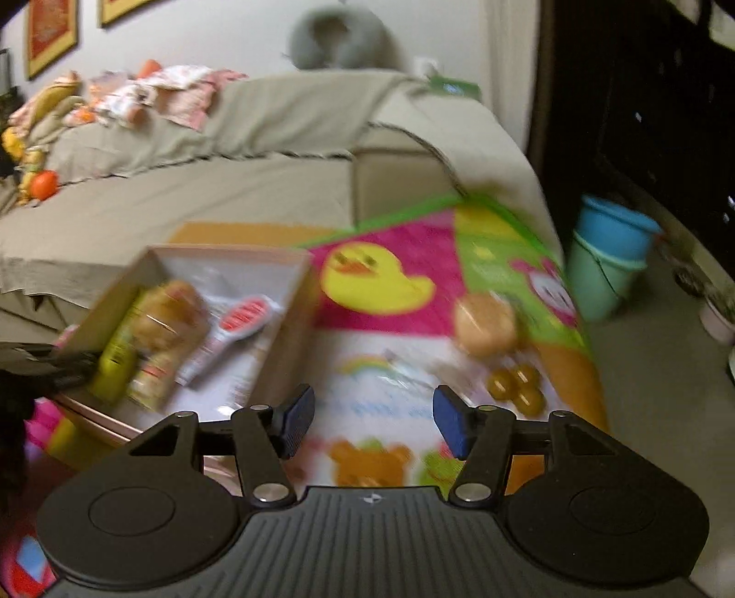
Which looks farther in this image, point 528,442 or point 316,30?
point 316,30

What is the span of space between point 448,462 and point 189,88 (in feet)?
4.228

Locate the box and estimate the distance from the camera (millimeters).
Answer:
[294, 331], 254 millimeters

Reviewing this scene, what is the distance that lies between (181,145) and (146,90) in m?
0.281

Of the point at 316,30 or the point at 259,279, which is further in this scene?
the point at 316,30

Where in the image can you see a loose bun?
(487, 322)

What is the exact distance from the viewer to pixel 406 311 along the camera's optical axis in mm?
341

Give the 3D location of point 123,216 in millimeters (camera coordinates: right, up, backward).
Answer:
(-655, 248, -701)

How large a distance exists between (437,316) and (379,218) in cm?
19.5

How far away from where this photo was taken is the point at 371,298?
0.356m

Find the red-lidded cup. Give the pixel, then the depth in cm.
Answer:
(239, 322), 28.4 cm

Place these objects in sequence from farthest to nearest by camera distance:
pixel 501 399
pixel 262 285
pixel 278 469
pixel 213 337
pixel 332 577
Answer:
pixel 262 285
pixel 213 337
pixel 501 399
pixel 278 469
pixel 332 577

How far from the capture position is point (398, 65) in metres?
0.975

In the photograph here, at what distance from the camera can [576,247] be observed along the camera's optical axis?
1012 mm

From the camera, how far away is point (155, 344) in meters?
0.252

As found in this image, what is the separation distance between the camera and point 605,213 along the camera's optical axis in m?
0.855

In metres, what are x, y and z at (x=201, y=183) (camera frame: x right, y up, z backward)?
(-0.471, 0.351, -0.813)

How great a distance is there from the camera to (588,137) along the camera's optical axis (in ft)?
2.305

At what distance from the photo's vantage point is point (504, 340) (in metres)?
0.264

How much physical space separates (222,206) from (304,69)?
62.0 centimetres
